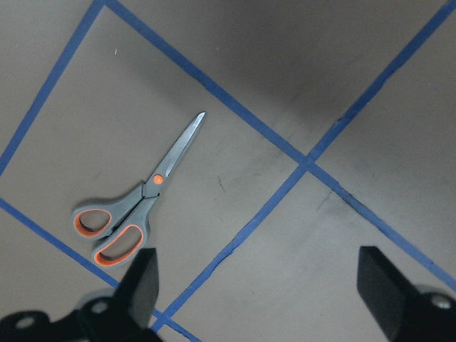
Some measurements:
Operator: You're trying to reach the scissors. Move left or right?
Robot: Left
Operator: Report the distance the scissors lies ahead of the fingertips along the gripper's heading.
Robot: 16.7 centimeters
